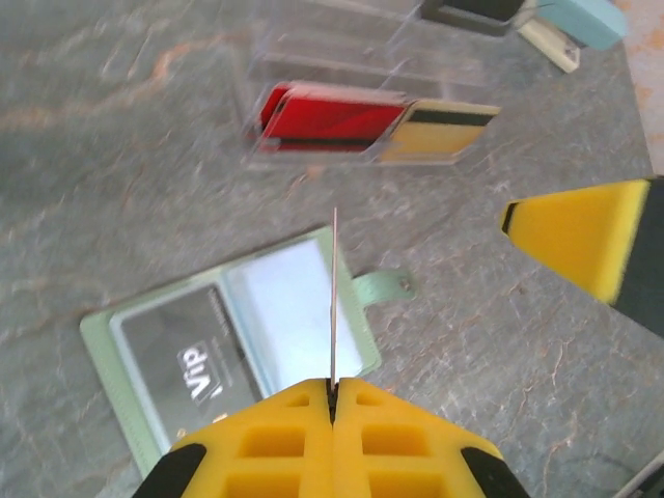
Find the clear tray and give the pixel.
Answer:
(311,62)

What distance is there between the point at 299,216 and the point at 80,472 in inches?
7.23

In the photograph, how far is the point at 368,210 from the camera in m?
0.31

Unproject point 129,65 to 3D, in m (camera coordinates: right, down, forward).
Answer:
(-0.114, -0.106, 0.233)

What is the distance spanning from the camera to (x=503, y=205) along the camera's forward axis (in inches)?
15.43

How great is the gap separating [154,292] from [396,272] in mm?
172

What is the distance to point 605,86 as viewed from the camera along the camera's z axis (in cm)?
53.8

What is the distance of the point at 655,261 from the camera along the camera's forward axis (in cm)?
10.9

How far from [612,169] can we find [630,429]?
0.31m

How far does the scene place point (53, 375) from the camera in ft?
0.64

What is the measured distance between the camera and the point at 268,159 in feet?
0.89

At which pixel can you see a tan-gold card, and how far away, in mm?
(436, 131), 305 mm

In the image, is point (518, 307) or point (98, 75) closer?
point (98, 75)

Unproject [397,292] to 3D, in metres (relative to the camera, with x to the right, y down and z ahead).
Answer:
(0.054, 0.032, 0.309)

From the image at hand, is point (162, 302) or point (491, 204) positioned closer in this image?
point (162, 302)

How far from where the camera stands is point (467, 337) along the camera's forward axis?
341mm

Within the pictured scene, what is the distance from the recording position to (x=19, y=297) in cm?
19.3

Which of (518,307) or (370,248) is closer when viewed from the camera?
(370,248)

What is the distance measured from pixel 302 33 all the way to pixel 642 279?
0.27 metres
